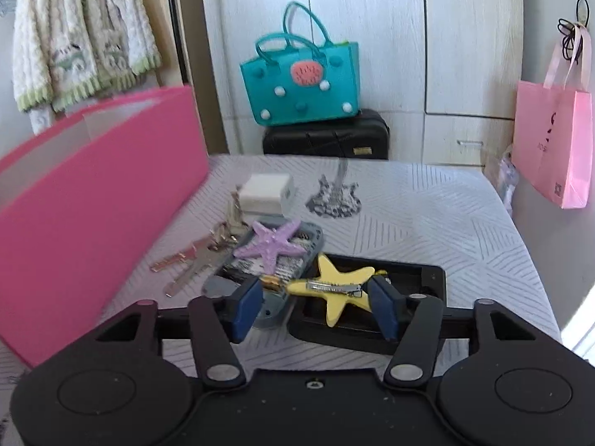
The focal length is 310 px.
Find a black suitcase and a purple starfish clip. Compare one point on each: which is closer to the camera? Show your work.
Black suitcase: pixel (326, 137), depth ≈ 82.5 cm
Purple starfish clip: pixel (271, 243), depth ≈ 22.0 cm
Comparison: 22.0 < 82.5
Closer: purple starfish clip
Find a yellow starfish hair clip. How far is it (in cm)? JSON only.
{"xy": [338, 288], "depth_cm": 15.8}
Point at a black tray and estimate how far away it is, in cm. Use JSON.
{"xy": [426, 282], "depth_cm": 17.4}
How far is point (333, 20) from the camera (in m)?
0.824
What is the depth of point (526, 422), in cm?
3.6
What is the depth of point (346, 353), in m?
0.159
